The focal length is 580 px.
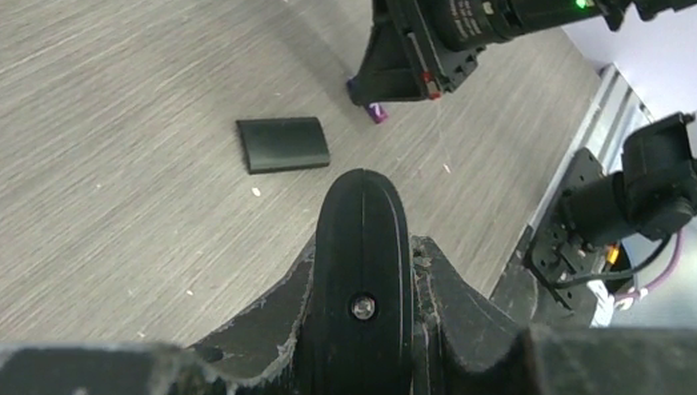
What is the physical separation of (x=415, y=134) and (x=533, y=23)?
172 millimetres

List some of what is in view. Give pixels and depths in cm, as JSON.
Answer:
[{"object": "battery", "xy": [375, 112], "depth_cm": 46.6}, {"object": "remote control", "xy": [363, 316], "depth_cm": 8.0}]

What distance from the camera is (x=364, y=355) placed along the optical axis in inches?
3.11

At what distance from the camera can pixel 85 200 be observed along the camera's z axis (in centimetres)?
32.4

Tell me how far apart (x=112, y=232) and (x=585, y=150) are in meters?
0.500

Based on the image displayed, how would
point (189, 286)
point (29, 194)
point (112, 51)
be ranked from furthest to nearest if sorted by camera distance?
point (112, 51)
point (189, 286)
point (29, 194)

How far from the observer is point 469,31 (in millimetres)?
361

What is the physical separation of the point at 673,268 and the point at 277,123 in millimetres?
491

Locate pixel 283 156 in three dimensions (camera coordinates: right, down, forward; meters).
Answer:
(-0.044, -0.028, 0.398)

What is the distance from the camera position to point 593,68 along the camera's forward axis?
76.4 cm

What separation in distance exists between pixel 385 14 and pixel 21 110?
22.9 cm

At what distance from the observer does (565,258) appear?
0.531 meters

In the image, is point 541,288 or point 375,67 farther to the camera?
point 541,288

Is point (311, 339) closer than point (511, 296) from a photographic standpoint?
Yes

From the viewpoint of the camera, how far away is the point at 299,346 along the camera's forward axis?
0.249 ft

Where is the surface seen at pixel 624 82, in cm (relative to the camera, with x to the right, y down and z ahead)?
(38.2, -15.9, 76.4)

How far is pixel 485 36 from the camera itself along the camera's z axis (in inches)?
14.22

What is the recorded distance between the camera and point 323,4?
48.4 cm
